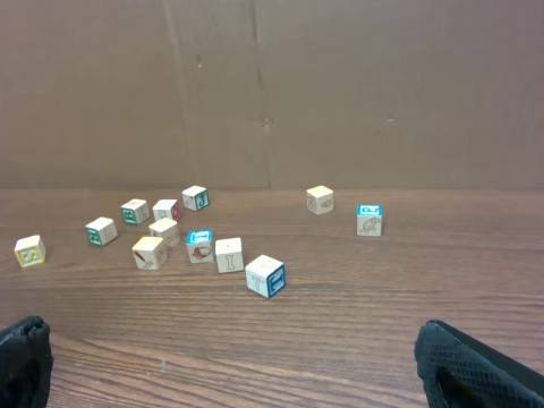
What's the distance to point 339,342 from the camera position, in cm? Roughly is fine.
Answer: 33 cm.
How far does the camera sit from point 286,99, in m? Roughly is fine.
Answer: 0.58 m.
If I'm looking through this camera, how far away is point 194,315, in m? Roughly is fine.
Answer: 0.37 m.
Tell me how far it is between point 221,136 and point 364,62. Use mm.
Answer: 256 mm.
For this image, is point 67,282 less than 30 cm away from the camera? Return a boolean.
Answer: False
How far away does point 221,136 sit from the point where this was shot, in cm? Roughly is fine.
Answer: 64 cm.
